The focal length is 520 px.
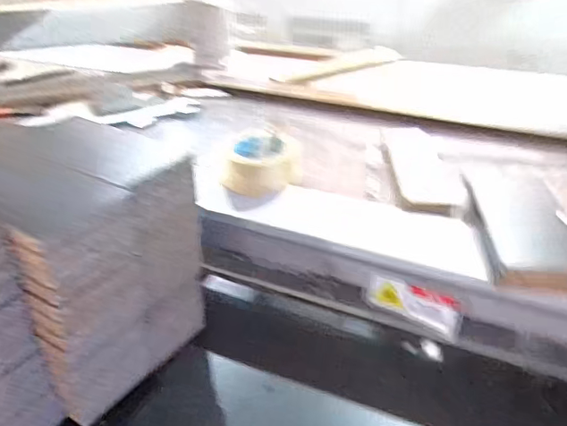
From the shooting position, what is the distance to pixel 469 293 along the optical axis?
521mm

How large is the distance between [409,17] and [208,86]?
168.2 centimetres

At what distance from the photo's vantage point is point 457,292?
527mm

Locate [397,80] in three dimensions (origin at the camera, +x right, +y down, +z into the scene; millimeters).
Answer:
(246, -284, 1114)

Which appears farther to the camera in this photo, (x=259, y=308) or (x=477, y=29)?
(x=477, y=29)

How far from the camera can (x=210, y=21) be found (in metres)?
1.25

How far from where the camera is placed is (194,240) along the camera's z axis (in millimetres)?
553

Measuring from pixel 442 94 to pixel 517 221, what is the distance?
1.932ft

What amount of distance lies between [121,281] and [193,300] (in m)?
0.16

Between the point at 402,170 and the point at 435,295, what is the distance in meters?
0.24

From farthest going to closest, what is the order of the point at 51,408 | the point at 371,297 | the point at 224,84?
the point at 224,84, the point at 371,297, the point at 51,408

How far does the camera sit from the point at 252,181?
684 mm

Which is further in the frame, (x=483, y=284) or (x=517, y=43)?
(x=517, y=43)

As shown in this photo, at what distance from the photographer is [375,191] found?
687 millimetres

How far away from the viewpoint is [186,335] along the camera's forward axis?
0.61 metres

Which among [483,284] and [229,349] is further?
[229,349]

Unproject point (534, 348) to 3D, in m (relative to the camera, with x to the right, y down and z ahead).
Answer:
(0.254, 0.137, 0.525)

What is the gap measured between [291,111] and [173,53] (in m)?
0.83

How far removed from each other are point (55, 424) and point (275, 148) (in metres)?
0.43

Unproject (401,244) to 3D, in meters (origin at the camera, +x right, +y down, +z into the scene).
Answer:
(0.133, 0.036, 0.585)

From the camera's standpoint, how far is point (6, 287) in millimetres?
417

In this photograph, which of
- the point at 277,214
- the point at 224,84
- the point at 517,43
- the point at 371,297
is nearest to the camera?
the point at 371,297

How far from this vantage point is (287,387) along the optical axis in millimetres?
541
